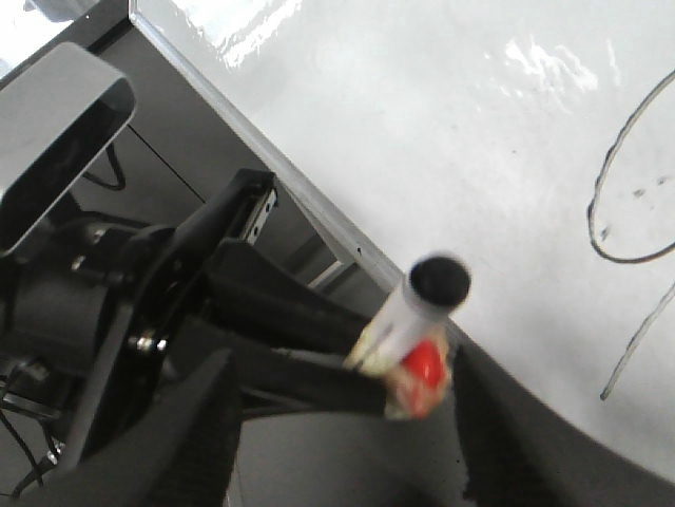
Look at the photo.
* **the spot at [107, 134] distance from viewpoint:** 0.17 meters
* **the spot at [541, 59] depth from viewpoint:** 0.23 meters
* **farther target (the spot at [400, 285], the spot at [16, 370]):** The spot at [16, 370]
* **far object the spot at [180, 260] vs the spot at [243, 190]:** The spot at [243, 190]
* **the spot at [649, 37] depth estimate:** 0.20 meters
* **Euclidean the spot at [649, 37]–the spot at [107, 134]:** 0.20 meters
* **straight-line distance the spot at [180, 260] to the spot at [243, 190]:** 0.05 meters
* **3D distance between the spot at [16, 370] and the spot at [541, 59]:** 0.25 meters
